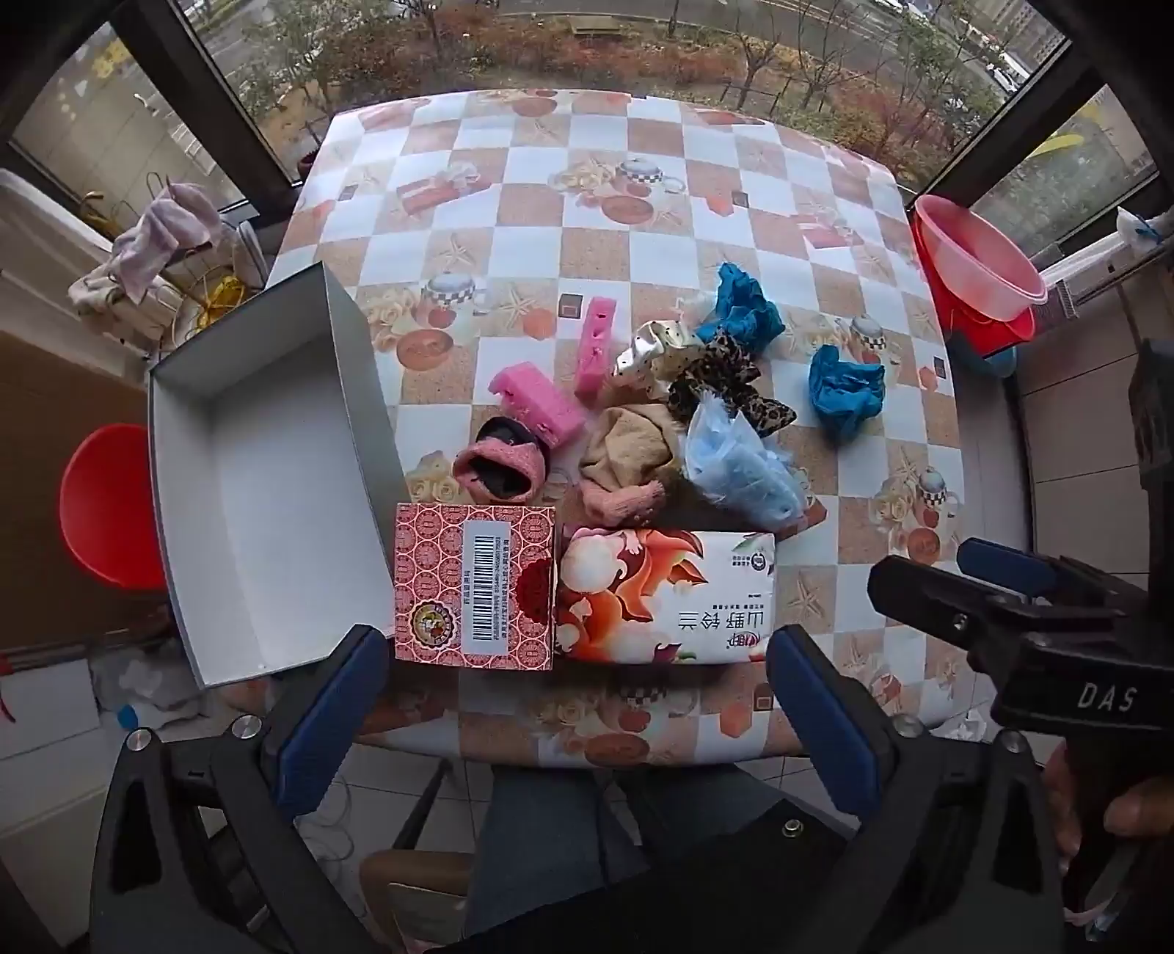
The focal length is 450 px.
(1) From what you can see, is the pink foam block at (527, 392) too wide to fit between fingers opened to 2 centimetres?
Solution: Yes
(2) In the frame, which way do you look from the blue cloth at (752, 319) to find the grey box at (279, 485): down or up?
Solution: Down
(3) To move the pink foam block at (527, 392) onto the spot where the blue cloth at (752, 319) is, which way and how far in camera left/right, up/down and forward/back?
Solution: Right: 19.2 centimetres, then up: 7.5 centimetres, then forward: 1.2 centimetres
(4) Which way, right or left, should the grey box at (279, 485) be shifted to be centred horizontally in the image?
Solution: Right
